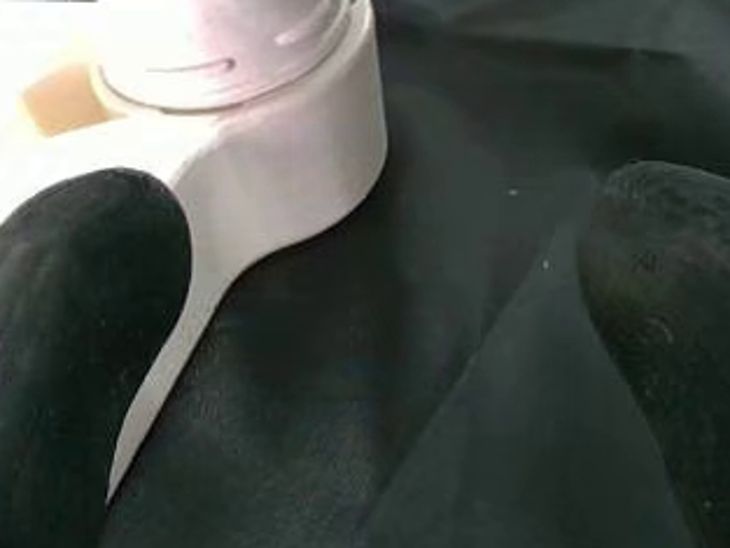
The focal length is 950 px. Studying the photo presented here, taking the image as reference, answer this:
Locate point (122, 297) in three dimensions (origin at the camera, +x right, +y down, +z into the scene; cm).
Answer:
(-2.1, 0.2, 8.4)

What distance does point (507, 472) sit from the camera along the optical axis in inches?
6.33

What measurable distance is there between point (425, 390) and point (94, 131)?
8.5cm

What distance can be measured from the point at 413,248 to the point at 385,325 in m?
0.022

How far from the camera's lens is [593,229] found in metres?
0.100

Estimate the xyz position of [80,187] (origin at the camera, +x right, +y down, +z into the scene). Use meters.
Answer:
(-0.027, -0.008, 0.088)

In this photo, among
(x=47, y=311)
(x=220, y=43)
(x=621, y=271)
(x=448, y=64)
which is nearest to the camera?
(x=47, y=311)

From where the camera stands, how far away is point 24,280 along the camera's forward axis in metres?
0.072

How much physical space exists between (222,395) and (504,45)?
0.123m

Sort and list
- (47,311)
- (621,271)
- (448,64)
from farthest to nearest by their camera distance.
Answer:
(448,64), (621,271), (47,311)

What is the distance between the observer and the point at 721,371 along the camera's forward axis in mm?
77

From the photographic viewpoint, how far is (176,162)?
0.585 feet

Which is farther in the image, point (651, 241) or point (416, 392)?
point (416, 392)

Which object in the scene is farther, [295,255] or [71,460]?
[295,255]

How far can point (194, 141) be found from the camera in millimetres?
181

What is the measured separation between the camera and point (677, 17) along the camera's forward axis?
0.809ft

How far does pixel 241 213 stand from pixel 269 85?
0.092 ft

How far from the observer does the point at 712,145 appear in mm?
213

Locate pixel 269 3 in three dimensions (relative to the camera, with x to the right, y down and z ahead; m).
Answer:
(-0.018, -0.051, 0.176)

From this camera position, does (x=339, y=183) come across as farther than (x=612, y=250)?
Yes

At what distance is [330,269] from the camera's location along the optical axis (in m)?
0.208

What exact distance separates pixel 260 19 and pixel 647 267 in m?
0.110

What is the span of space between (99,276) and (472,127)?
0.164m
